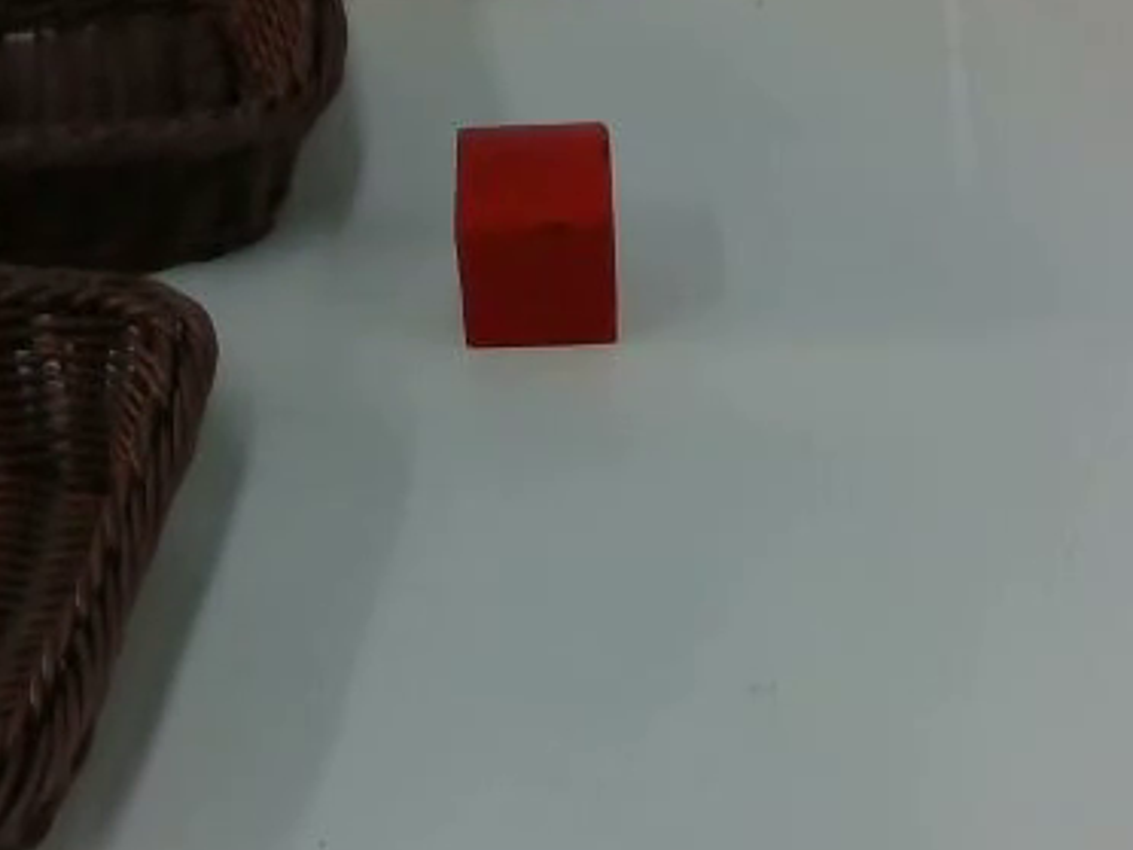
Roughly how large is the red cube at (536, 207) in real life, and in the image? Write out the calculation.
True size ≈ 6.7 cm
Endpoints: (536, 126), (536, 345)
Size in pixels = 345 - 126 = 219 px
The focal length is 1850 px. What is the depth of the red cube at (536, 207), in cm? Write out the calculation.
Depth = focal length · true size / size in pixels = 1850 · 6.7 / 219 = 56.6 cm
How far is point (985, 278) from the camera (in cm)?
60.1
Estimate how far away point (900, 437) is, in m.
0.56
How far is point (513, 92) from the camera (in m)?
0.68
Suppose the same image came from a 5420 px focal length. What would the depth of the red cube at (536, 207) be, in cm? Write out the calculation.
Depth = focal length · true size / size in pixels = 5420 · 6.7 / 219 = 165.8 cm
